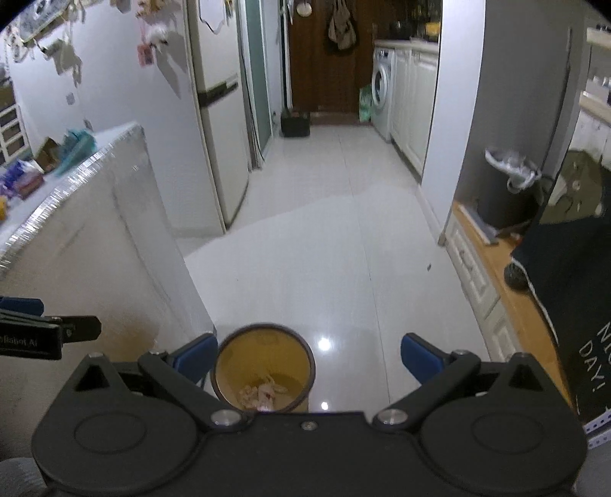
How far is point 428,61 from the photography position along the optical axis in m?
1.150

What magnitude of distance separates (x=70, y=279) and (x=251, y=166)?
1.660m

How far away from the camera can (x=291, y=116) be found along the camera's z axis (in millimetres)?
2187

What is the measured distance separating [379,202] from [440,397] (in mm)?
1570

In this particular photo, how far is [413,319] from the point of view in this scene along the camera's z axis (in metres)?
0.987

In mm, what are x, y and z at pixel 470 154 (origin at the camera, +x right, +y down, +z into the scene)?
(626, -438, 940)

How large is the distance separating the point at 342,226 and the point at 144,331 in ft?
3.495

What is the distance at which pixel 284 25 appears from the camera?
1.974 meters

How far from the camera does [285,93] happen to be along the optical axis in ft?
8.009

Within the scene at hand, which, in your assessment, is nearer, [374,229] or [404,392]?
[404,392]

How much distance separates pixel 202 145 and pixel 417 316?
1.082m

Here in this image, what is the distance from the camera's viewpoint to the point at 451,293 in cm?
106.4

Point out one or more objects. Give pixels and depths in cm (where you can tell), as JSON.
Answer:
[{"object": "black cloth", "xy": [564, 289]}, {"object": "brown door", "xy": [324, 58], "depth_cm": 232.2}, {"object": "fridge", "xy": [217, 115], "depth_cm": 106.9}, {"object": "washing machine", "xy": [381, 89], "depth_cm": 199.5}]

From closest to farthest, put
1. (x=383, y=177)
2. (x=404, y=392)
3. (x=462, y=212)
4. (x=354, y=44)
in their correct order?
(x=404, y=392) < (x=462, y=212) < (x=383, y=177) < (x=354, y=44)

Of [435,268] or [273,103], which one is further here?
[273,103]

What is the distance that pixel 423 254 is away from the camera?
4.040 feet

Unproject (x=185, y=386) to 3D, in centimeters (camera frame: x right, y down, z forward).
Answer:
(-3.5, 3.3, 6.7)

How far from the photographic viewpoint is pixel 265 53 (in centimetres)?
189.2
